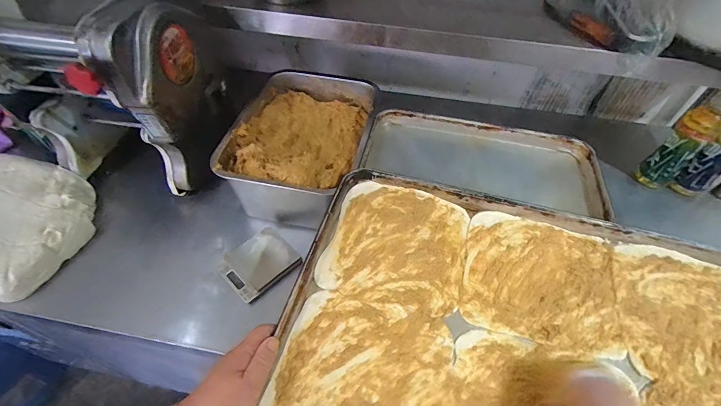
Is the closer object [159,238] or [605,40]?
[605,40]

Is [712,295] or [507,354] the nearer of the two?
[507,354]

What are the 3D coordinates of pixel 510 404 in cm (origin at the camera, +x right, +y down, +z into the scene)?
(15.8, 21.2, 36.3)

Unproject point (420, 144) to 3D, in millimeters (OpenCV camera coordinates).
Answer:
(114, -111, 657)

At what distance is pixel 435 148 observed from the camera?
0.66 meters

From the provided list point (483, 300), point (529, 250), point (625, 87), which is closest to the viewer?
point (483, 300)

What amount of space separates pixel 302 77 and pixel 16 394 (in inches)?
48.99

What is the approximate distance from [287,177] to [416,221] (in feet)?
0.77

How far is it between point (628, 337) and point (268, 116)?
72.3 cm

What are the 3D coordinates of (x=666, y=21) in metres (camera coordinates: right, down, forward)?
(0.481, -0.285, 0.547)

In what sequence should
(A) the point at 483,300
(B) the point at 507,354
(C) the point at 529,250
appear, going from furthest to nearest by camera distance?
(C) the point at 529,250, (A) the point at 483,300, (B) the point at 507,354

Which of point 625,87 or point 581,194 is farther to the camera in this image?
point 625,87

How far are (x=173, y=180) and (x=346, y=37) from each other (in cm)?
44.7

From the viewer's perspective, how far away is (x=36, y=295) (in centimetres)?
59.1

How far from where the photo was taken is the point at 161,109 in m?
0.55

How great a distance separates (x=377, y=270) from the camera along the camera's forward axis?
451 millimetres

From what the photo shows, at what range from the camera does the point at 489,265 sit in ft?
1.51

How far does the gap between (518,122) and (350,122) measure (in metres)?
0.61

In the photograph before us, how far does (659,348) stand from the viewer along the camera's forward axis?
1.328 ft

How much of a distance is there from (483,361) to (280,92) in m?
0.69

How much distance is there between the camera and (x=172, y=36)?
567 millimetres

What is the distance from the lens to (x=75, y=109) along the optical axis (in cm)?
69.4

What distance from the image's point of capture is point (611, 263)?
1.547ft
